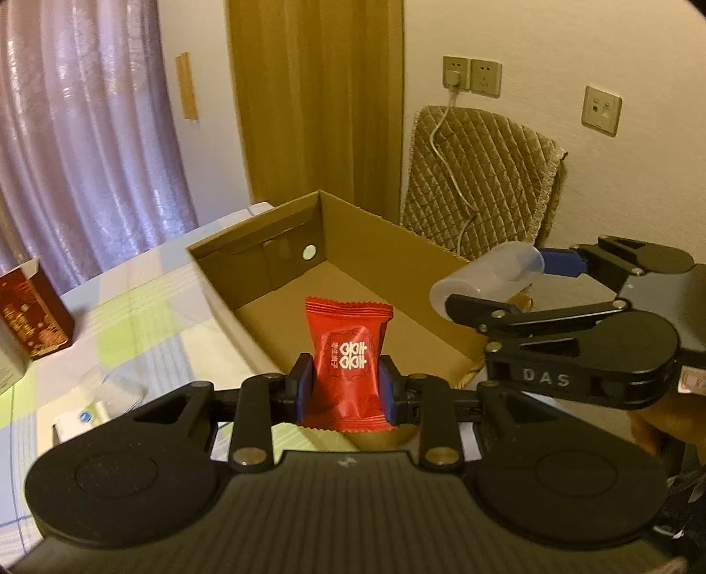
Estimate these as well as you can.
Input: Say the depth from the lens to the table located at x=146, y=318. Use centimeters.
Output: roughly 45.9 cm
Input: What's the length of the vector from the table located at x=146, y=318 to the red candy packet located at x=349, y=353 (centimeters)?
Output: roughly 44.9 cm
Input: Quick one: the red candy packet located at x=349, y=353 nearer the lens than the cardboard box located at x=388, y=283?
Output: yes
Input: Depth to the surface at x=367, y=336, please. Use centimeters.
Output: roughly 15.6 cm
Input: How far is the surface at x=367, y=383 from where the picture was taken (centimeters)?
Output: roughly 14.2 cm
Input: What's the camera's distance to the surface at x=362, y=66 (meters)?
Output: roughly 0.719 m
